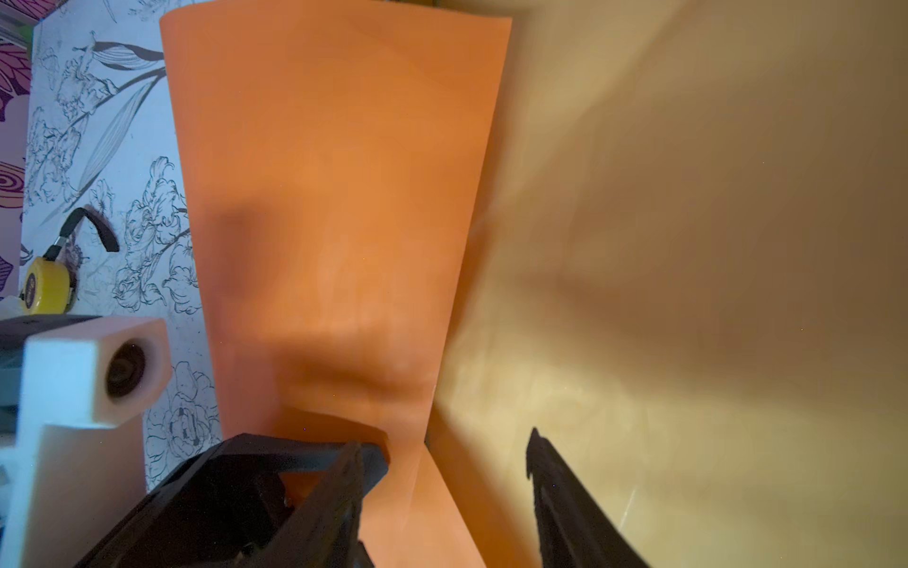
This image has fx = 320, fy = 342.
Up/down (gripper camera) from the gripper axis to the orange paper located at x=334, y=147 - Up.
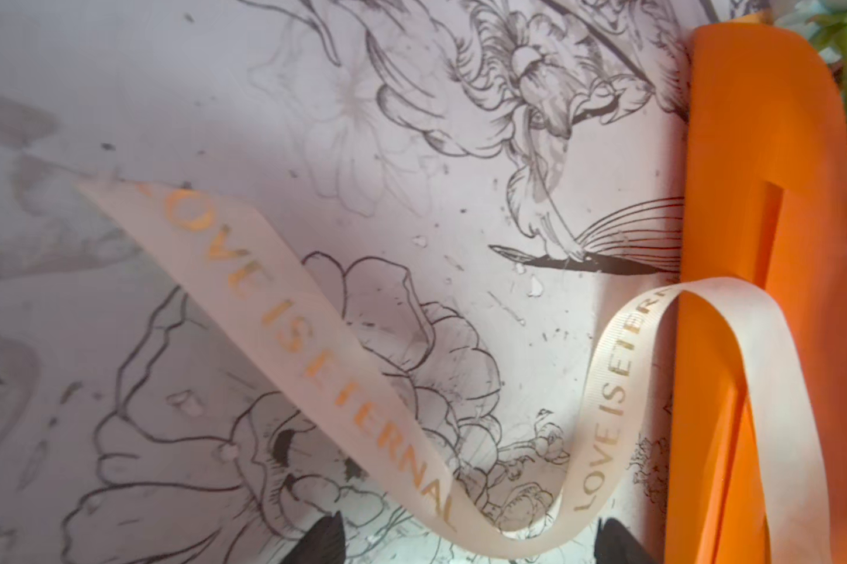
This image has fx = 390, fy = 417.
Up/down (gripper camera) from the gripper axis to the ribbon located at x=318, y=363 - Up.
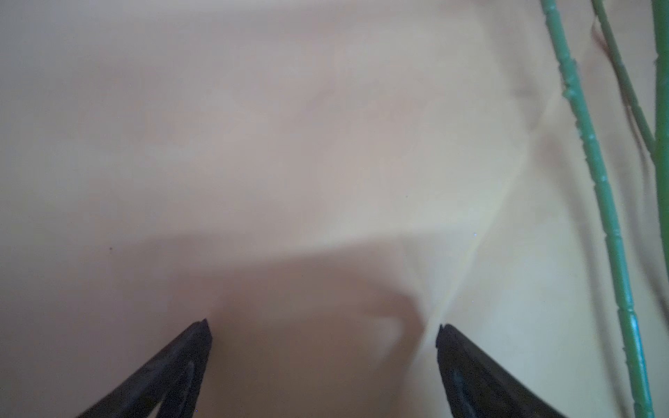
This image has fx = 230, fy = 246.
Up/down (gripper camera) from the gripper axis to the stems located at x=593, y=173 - Up.
